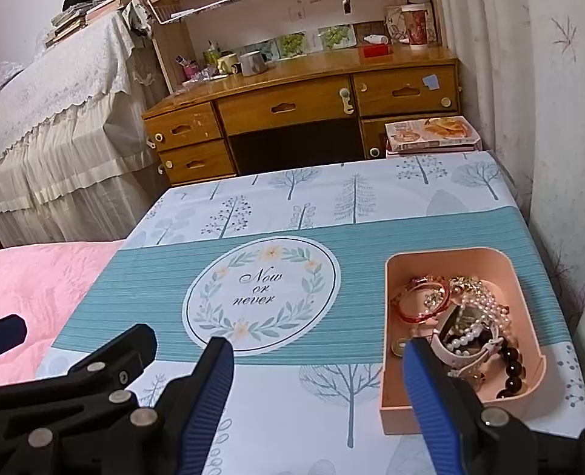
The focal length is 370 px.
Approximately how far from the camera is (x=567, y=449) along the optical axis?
0.059 m

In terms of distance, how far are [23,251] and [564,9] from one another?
1.555 meters

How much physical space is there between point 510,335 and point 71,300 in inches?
34.75

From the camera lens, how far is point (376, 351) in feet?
1.097

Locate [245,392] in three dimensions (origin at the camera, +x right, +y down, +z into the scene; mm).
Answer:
(-47, 149, 335)

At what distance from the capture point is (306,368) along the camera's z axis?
0.341 m

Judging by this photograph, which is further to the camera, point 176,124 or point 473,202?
point 176,124

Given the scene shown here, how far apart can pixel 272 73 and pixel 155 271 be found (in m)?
1.001

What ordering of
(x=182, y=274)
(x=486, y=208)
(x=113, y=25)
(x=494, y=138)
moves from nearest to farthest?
(x=486, y=208)
(x=182, y=274)
(x=494, y=138)
(x=113, y=25)

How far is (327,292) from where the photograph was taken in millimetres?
416

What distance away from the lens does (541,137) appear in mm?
432

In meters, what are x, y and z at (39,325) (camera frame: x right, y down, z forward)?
(-0.621, 0.206, 0.735)

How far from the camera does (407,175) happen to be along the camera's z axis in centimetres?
58.1

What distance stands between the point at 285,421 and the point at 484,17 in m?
0.974

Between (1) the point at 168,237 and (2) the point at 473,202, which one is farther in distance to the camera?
(1) the point at 168,237

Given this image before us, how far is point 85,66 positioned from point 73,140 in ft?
1.103

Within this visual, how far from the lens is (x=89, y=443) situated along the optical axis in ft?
0.232

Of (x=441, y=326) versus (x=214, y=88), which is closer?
(x=441, y=326)

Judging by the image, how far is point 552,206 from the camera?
45.0cm

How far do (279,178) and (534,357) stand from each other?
53.3cm

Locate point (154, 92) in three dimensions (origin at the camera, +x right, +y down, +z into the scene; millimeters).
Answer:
(-625, -648, 1493)

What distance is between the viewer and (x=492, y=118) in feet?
2.849

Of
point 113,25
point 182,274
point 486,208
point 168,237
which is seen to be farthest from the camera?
point 113,25
